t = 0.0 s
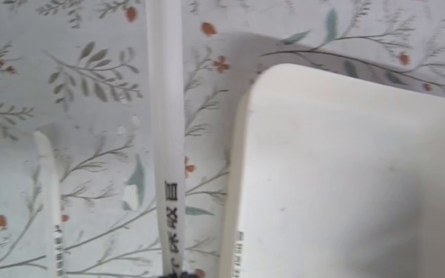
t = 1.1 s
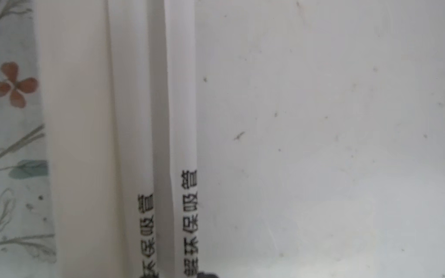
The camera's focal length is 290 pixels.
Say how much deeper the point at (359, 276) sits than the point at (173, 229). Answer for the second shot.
2.2cm.

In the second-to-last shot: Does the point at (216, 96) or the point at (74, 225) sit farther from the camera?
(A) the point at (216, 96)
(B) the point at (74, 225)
A

